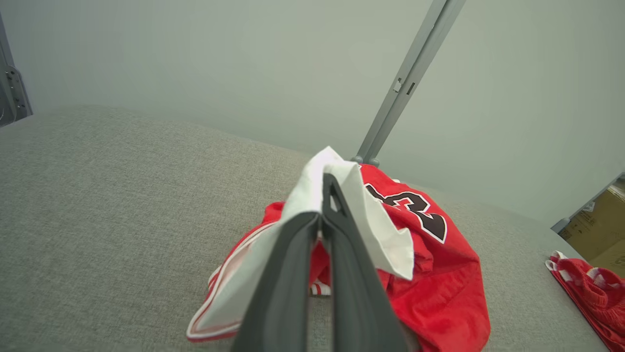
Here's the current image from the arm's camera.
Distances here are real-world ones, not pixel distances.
Can you measure pixel (494, 235) to pixel (46, 192)? Roughly is fine.
Answer: 22 inches.
Can you measure pixel (73, 140) to pixel (198, 108)? Roughly is fine.
Answer: 14 inches.
Can you measure pixel (456, 29) to pixel (122, 169)? Roughly is fine.
Answer: 25 inches.
Compared with pixel (46, 192), is pixel (494, 235) closer to the camera? Answer yes or no.
Answer: No.
In this picture, how far from the camera is pixel (456, 29)? Roughly is fine.
Answer: 20 inches.
From the camera's point of view, is pixel (51, 180) or pixel (198, 108) farther away?
Answer: Pixel (198, 108).
In this picture, how far from the camera is pixel (73, 140)? Roughly is fine.
Answer: 10 inches.
Estimate how far from the lens pixel (122, 169) is. Roughly is fine.
Answer: 10 inches.
